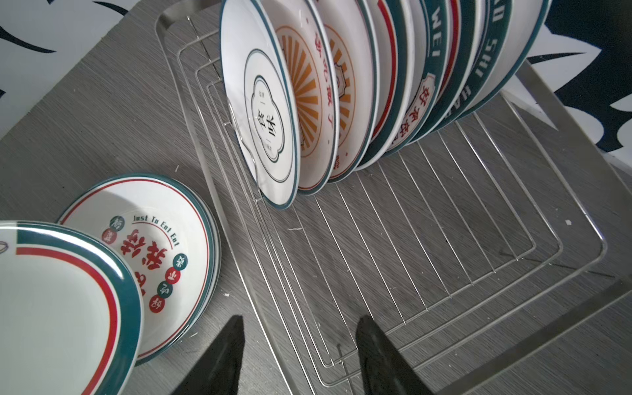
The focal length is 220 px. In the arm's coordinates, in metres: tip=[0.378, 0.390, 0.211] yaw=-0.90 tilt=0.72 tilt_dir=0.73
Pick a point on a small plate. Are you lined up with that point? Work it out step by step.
Small plate: pixel (295, 18)
Spot straight below the gripper: (309, 282)
Error right in the picture ≈ -0.004 m
Error up in the picture ≈ 0.185 m
Picture right, in the arm's axes = (cos(yaw), sin(yaw)) = (cos(-0.90), sin(-0.90)) = (0.622, -0.783)
Picture up, in the arm's axes = (-sin(yaw), cos(yaw)) = (0.783, 0.622)
Move = error right × picture right + error up × picture up = -0.004 × (0.622, -0.783) + 0.185 × (0.783, 0.622) = (0.142, 0.118) m
New position = tip + move = (0.378, 0.390) + (0.142, 0.118) = (0.520, 0.508) m
Length of the move = √(0.142² + 0.118²) = 0.185 m
Lined up (within 0.02 m)? 0.185 ≥ 0.02, so no
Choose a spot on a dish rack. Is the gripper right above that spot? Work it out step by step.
Dish rack: pixel (453, 233)
Spot straight below the gripper: (309, 282)
Error right in the picture ≈ 0.189 m
Error up in the picture ≈ 0.055 m
Picture right, in the arm's axes = (cos(yaw), sin(yaw)) = (cos(-0.90), sin(-0.90)) = (0.622, -0.783)
Picture up, in the arm's axes = (-sin(yaw), cos(yaw)) = (0.783, 0.622)
Move = error right × picture right + error up × picture up = 0.189 × (0.622, -0.783) + 0.055 × (0.783, 0.622) = (0.161, -0.114) m
New position = tip + move = (0.378, 0.390) + (0.161, -0.114) = (0.539, 0.276) m
Length of the move = √(0.161² + (-0.114)²) = 0.197 m
Lined up (within 0.02 m)? 0.197 ≥ 0.02, so no
